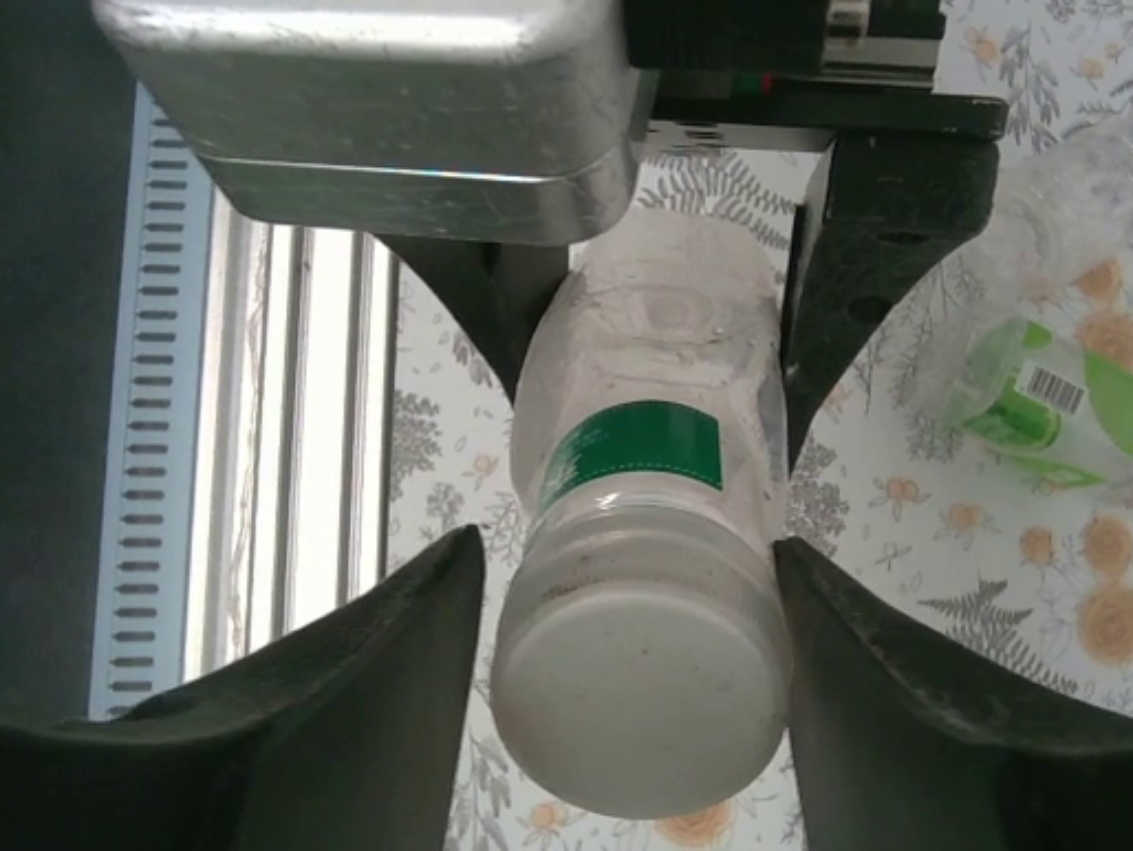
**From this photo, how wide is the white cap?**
approximately 3.7 centimeters

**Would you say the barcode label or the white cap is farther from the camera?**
the barcode label

